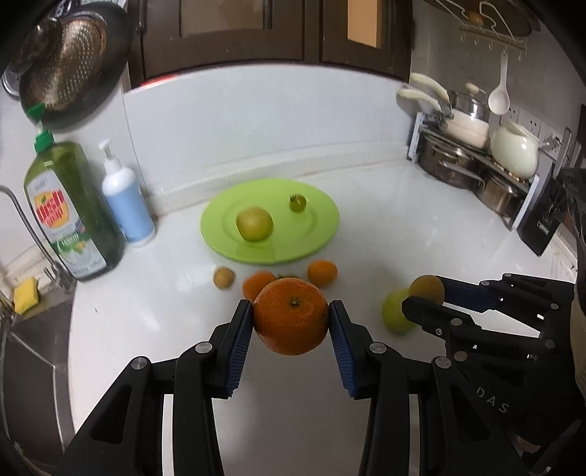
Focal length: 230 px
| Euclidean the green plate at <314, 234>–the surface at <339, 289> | 94 millimetres |
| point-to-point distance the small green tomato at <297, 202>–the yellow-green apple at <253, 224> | 101 millimetres |
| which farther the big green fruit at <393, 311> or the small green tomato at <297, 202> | the small green tomato |
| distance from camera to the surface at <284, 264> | 305 millimetres |
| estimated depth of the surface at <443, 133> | 475 millimetres |
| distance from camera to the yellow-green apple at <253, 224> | 303 millimetres |
